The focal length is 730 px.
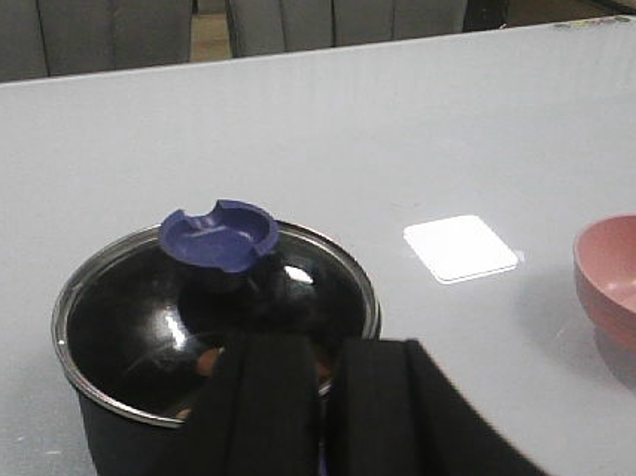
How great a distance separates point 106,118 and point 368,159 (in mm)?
285

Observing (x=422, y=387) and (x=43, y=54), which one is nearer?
(x=422, y=387)

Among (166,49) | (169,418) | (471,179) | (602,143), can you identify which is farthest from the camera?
(166,49)

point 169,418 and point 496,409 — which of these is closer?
point 169,418

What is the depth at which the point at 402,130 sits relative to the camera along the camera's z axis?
77.3 cm

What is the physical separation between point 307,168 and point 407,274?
0.184m

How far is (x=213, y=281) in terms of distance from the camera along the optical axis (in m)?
0.367

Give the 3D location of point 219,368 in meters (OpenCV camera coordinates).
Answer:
(-0.014, 0.018, 0.102)

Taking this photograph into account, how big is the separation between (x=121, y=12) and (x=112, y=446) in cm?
102.6

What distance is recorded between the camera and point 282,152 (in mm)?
726

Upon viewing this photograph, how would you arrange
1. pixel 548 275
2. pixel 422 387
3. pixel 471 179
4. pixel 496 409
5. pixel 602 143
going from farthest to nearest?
1. pixel 602 143
2. pixel 471 179
3. pixel 548 275
4. pixel 496 409
5. pixel 422 387

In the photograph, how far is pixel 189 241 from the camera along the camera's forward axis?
0.376 metres

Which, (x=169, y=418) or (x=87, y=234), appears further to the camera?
(x=87, y=234)

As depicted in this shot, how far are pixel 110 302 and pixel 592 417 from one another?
0.299 meters

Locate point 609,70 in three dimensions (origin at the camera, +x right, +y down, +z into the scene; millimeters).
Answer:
(374, -215, 928)

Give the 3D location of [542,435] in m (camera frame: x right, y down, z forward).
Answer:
(0.134, 0.118, 0.440)

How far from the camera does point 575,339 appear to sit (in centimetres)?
50.6

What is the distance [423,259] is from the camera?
1.904ft

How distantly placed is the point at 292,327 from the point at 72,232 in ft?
0.975

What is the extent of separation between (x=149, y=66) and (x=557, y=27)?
0.679 metres

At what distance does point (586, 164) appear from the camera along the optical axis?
0.722m

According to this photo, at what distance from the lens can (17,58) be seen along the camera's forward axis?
1.247m

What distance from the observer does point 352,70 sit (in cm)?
90.4
